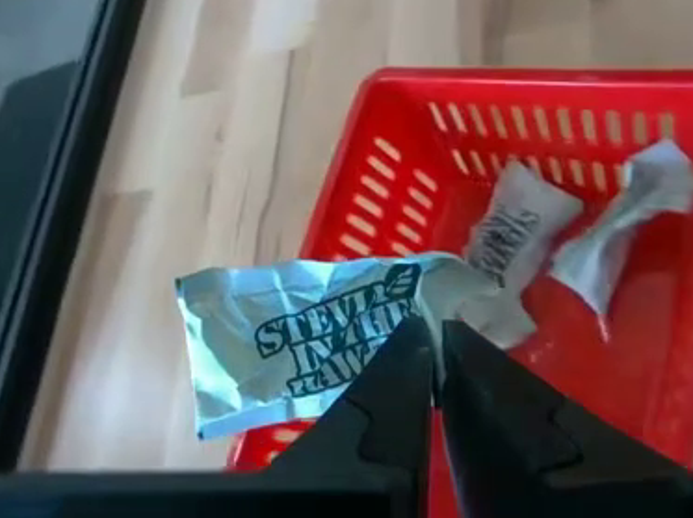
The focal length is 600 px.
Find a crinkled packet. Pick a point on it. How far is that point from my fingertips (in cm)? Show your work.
Where the fingertips would meet: at (436, 346), depth ≈ 11.0 cm
Crinkled packet: at (662, 179), depth ≈ 16.7 cm
Forward = object depth - fingertip depth = 16.7 - 11.0 = 5.7 cm
Right of the fingertips ≈ 6.8 cm
Down from the fingertips ≈ -3.6 cm
Distance = √(forward² + right² + down²) = √(5.7² + 6.8² + (-3.6)²) = 9.6 cm
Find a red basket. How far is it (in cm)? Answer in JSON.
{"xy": [443, 121], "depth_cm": 19.9}
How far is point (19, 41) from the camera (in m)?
2.299
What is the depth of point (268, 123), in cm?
29.3
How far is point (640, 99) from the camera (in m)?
0.156
